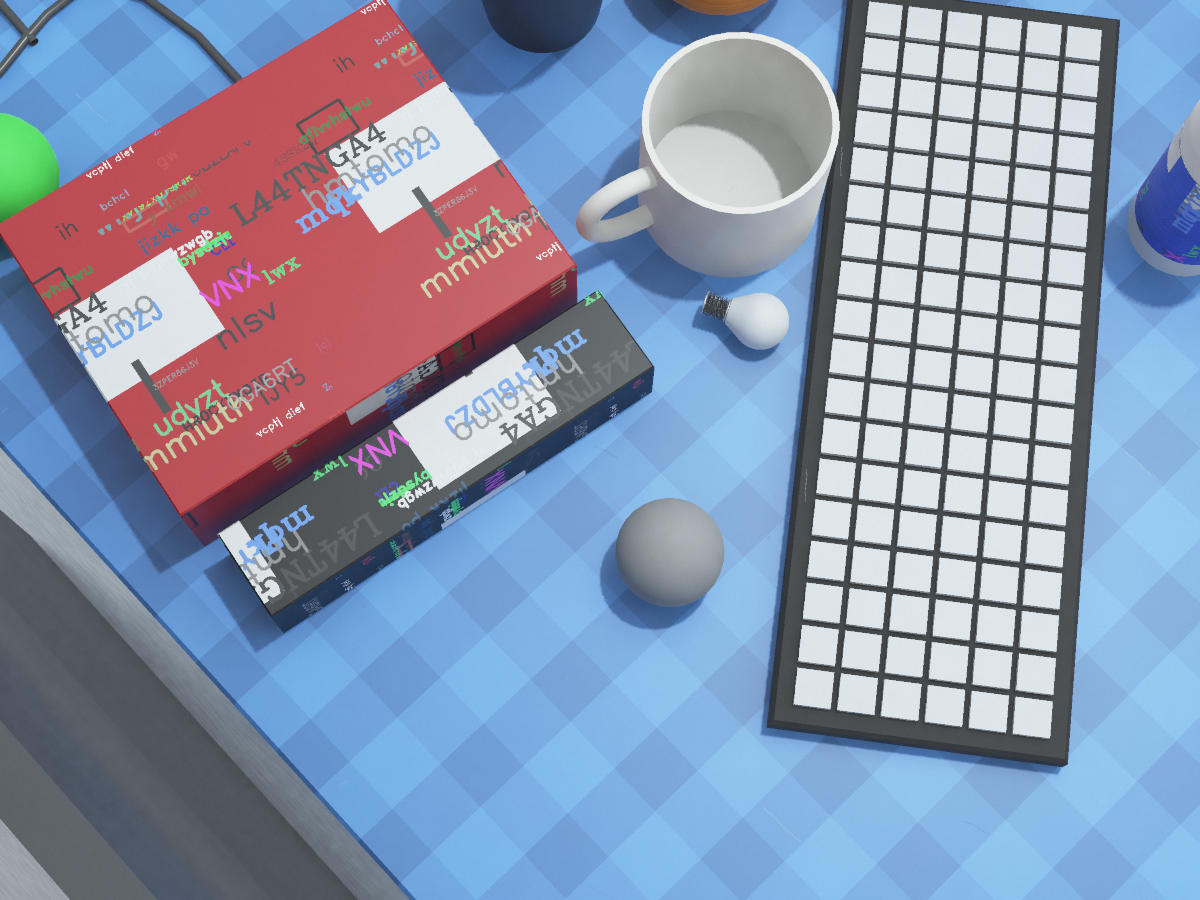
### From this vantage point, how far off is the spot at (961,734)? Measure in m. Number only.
0.873

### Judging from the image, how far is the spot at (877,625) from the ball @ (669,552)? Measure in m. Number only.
0.100

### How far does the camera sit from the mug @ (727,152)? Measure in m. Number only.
0.956

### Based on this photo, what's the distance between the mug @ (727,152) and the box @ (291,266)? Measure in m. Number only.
0.217

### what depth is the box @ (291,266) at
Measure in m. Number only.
0.881

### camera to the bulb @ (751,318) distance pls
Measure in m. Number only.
0.912

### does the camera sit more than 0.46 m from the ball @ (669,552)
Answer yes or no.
yes

